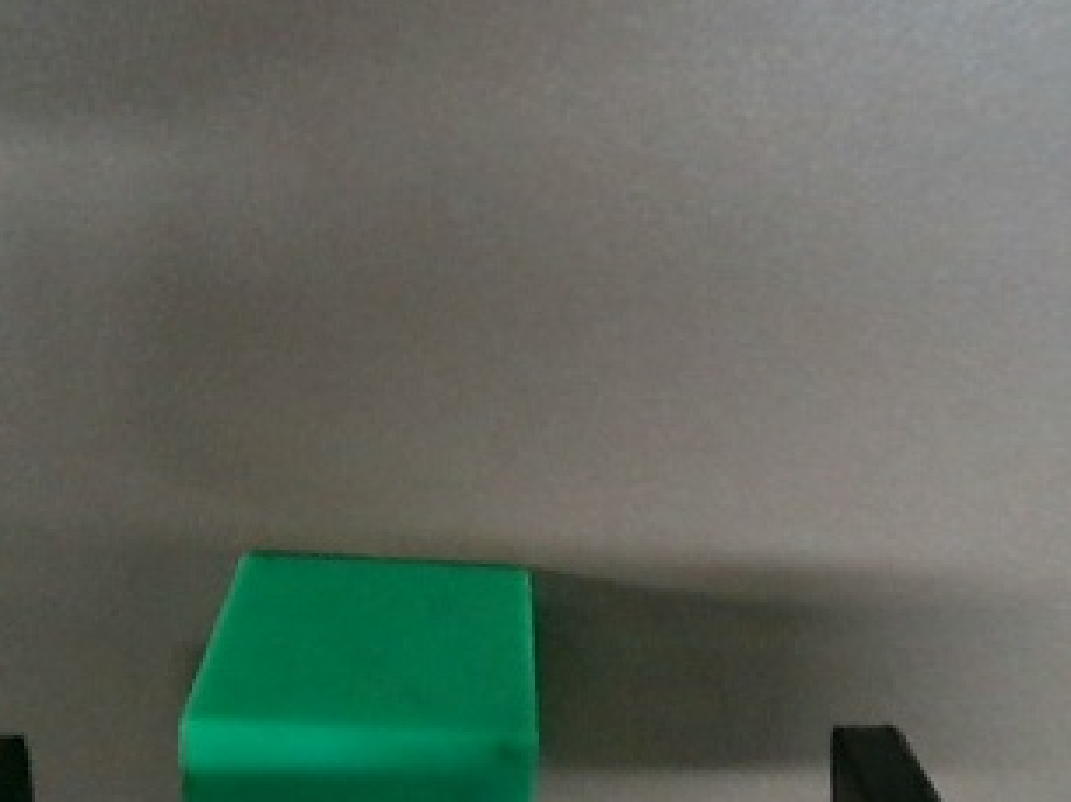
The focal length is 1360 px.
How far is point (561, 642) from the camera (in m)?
0.17
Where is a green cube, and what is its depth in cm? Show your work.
Location: (362, 709)
Edge pixels: (184, 777), (533, 797)
Apparent size = √((533 − 184)² + (797 − 777)²) = 350 px
Actual size ≈ 3.5 cm
Depth = focal length × actual size ÷ apparent size = 1360 × 3.5 ÷ 350 = 13.6 cm
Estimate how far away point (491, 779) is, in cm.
13.5
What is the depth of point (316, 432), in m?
0.16
